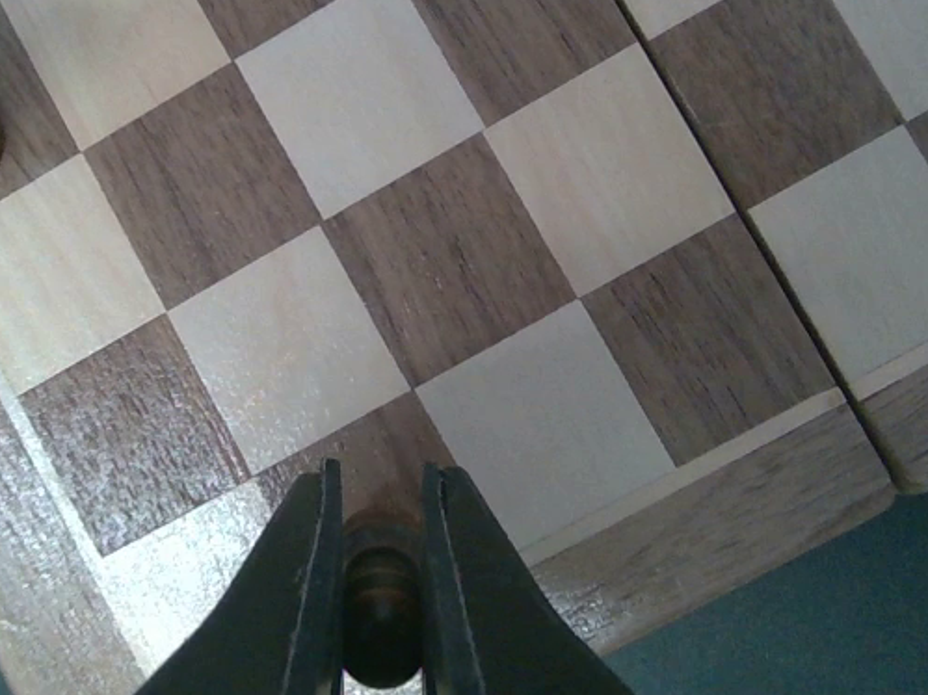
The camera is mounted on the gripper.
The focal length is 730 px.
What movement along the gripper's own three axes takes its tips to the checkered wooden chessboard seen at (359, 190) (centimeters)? 0.3 to the left, 3.0 up, 3.9 forward
